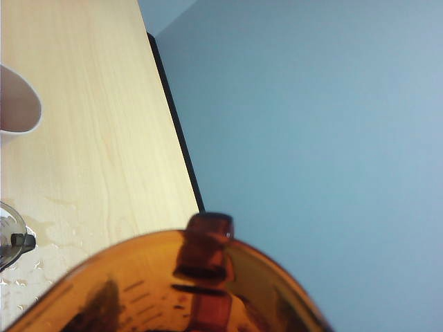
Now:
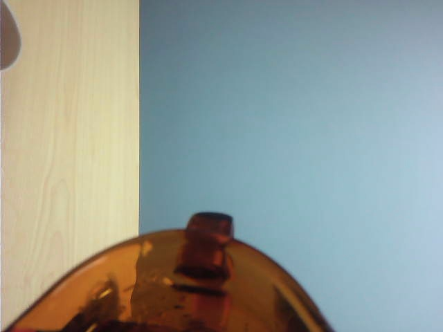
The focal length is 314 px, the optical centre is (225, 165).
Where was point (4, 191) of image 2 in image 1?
[72, 239]
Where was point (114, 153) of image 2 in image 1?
[164, 181]
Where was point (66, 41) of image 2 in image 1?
[92, 96]
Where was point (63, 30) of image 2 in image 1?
[87, 88]
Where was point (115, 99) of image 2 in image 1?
[151, 133]
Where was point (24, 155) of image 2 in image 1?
[82, 203]
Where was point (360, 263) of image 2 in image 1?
out of view
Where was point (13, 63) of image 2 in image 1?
[38, 122]
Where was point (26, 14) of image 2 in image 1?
[50, 84]
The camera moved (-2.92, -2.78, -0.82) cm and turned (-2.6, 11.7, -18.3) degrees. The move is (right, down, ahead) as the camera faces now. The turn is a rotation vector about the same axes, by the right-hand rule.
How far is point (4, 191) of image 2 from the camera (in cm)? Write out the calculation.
In image 1: (72, 239)
Lens distortion: small
Corrected for the turn = (72, 239) rotated by (2.6, -11.7, 18.3) degrees = (-31, 164)
Shift in x = -31 - 4 = -35 px
Pixels from centre = -31 - 225 = -256 px
Depth = (focal length * move right - pixels from centre * move ahead) / shift = (314 * (-2.92) - (-256) * (-0.82)) / (-35) = (-916.88 - 209.92) / (-35) = -1126.8 / (-35) = 32.2 cm
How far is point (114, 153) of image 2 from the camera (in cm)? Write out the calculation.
In image 1: (164, 181)
Lens distortion: small
Corrected for the turn = (164, 181) rotated by (2.6, -11.7, 18.3) degrees = (95, 136)
Shift in x = 95 - 114 = -19 px
Pixels from centre = 95 - 225 = -130 px
Depth = (focal length * move right - pixels from centre * move ahead) / shift = (314 * (-2.92) - (-130) * (-0.82)) / (-19) = (-916.88 - 106.6) / (-19) = -1023.48 / (-19) = 53.9 cm
